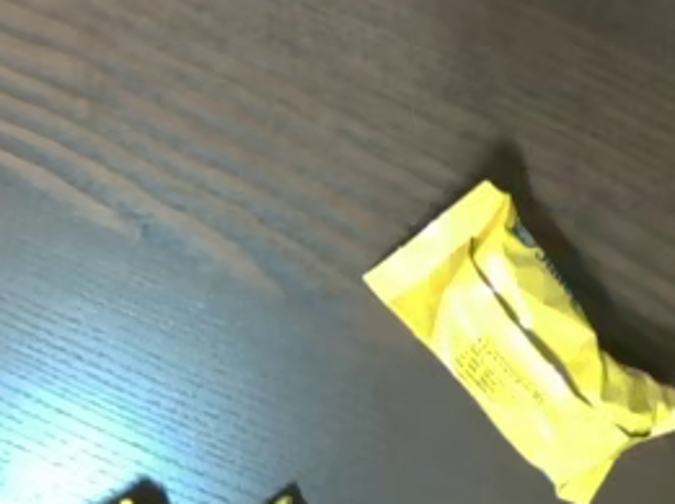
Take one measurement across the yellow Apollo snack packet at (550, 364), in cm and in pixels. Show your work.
True size ≈ 10.2 cm
Endpoints: (424, 228), (628, 448)
Size in pixels = sqrt((628 - 424)^2 + (448 - 228)^2) = 300 px
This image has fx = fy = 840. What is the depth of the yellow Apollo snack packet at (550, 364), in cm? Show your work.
Depth = focal length * true size / size in pixels = 840 * 10.2 / 300 = 28.6 cm
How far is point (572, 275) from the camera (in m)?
0.322
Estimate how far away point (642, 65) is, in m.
0.325
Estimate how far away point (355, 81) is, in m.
0.323
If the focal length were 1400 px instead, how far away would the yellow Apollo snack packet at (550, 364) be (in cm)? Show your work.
Depth = focal length * true size / size in pixels = 1400 * 10.2 / 300 = 47.6 cm
